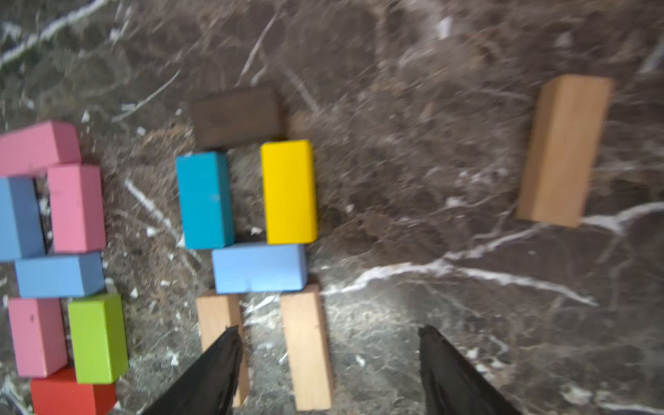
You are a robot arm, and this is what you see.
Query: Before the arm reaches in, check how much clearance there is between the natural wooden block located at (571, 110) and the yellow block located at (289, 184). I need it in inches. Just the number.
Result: 4.7
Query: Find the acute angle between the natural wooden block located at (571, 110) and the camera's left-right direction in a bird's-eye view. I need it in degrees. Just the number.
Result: 80
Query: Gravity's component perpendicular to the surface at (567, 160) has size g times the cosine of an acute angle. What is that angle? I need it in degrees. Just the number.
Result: 3
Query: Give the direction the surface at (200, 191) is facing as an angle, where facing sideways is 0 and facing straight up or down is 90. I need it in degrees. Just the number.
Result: 88
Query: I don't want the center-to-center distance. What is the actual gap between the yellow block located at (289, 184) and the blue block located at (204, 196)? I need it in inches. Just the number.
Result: 1.2
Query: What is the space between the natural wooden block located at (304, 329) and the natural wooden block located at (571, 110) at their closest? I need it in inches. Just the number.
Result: 5.0
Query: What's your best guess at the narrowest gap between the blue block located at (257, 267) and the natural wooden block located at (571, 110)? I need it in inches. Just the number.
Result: 5.1
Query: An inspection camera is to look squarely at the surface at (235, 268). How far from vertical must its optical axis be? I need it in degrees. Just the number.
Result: 2
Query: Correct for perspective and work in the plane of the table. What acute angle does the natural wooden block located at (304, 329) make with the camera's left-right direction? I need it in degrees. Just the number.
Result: 81
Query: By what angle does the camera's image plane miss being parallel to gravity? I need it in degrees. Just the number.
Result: 82
